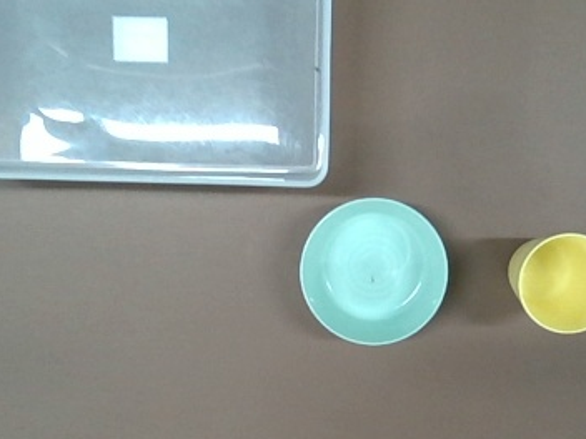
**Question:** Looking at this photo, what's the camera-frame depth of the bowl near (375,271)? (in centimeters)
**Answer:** 55.6 cm

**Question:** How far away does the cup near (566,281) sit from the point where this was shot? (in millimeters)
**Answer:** 531 mm

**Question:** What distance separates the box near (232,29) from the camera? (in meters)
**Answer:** 0.561 m

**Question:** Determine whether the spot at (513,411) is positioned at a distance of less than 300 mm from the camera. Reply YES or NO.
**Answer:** NO

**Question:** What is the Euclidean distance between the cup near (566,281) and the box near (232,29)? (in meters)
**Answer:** 0.354 m

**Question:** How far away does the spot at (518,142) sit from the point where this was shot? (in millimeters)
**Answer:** 540 mm

